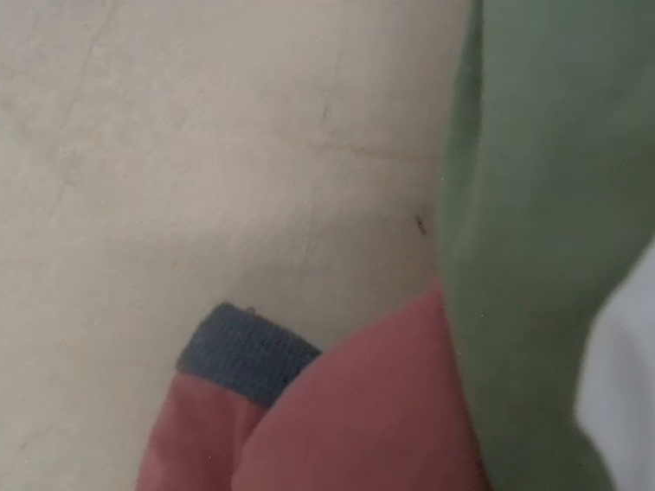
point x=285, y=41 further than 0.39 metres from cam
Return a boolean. False
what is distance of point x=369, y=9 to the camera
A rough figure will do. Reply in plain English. I'd say 0.17 metres.
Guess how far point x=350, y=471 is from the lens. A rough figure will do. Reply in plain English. Depth: 0.09 metres.
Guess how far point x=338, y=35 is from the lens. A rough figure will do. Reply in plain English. Point x=338, y=35 sits about 0.16 metres away.
